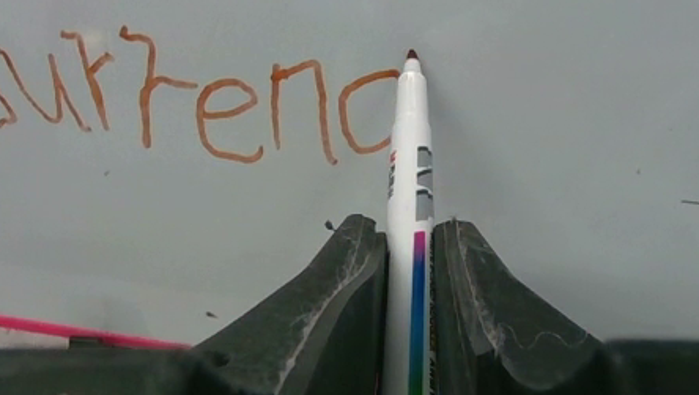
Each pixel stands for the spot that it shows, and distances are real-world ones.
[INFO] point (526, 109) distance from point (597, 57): 26 mm
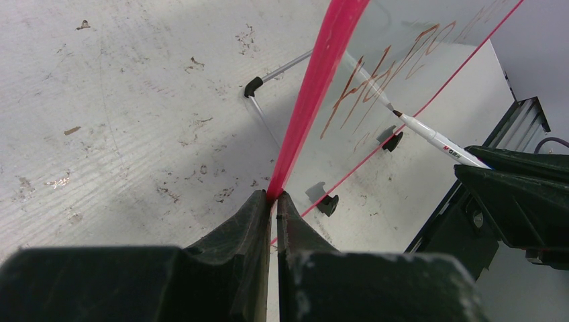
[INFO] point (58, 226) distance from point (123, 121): 98 mm
